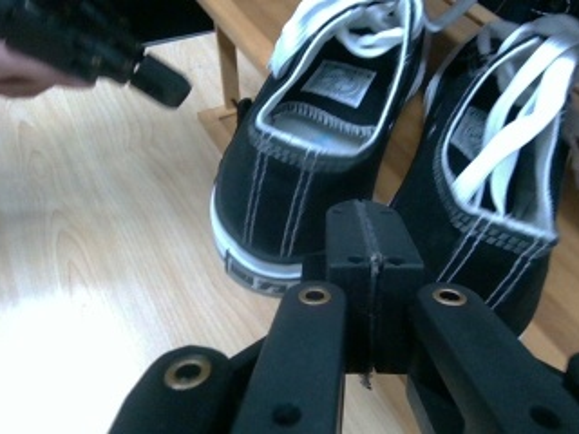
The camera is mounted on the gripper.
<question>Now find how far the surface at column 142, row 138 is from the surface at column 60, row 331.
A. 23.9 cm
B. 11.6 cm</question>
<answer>A</answer>
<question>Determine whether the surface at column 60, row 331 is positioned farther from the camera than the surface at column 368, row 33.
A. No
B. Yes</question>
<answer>B</answer>
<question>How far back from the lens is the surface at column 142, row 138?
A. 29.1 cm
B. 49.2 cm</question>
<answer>B</answer>
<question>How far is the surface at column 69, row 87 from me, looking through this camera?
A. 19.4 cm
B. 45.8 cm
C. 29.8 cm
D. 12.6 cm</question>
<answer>C</answer>
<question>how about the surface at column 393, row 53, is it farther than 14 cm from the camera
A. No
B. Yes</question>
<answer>B</answer>
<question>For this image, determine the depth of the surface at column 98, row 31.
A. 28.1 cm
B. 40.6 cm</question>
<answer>A</answer>
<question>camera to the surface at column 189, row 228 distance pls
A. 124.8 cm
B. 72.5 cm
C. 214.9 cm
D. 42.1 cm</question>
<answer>D</answer>
